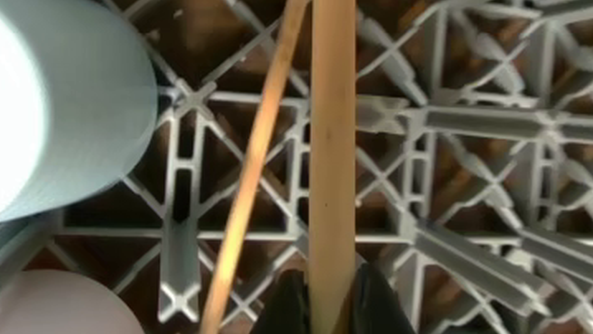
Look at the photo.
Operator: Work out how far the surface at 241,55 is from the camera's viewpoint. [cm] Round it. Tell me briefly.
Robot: The surface at 241,55 has a depth from the camera of 20 centimetres.
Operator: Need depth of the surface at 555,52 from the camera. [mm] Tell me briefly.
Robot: The z-distance from the camera to the surface at 555,52 is 240 millimetres.
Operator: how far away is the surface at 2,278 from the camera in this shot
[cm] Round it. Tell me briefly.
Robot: The range from the camera to the surface at 2,278 is 15 centimetres.
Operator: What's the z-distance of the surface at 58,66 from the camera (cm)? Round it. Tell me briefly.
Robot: The range from the camera to the surface at 58,66 is 13 centimetres.
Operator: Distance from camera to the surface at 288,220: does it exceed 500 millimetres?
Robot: No.
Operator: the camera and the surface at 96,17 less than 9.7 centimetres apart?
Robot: No.
